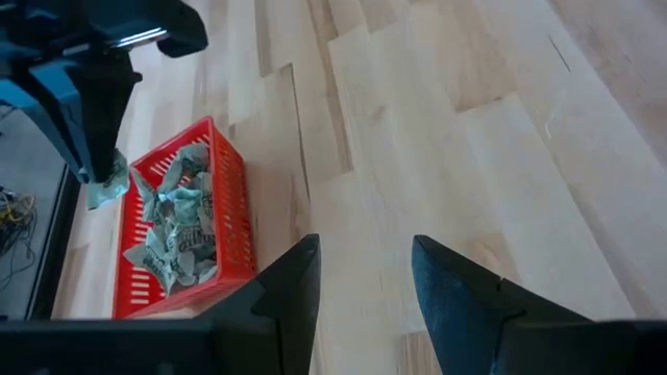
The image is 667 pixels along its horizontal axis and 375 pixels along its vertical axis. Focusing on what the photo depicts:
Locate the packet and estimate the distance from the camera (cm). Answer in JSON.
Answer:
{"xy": [107, 190], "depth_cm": 22.1}

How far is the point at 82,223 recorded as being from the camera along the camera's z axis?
0.432 meters

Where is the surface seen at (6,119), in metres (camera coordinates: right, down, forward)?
(-3.148, -0.682, 3.194)

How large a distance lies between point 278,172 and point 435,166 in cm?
14.2

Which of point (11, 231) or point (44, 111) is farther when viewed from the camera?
point (11, 231)

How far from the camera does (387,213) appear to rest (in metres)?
0.249

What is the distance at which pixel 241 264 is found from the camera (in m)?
0.259

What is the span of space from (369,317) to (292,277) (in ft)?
0.556

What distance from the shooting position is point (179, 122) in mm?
415

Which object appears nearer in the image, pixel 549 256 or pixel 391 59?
pixel 549 256

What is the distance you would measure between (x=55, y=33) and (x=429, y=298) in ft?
0.793

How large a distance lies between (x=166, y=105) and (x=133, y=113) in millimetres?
71

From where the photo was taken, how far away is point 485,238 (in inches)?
8.35

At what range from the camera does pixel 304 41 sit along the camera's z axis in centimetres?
36.2

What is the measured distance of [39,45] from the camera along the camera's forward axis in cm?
19.0

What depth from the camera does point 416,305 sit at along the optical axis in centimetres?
21.6

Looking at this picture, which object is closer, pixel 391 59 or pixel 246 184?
pixel 391 59

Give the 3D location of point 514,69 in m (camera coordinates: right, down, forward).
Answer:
(0.129, -0.088, 0.244)
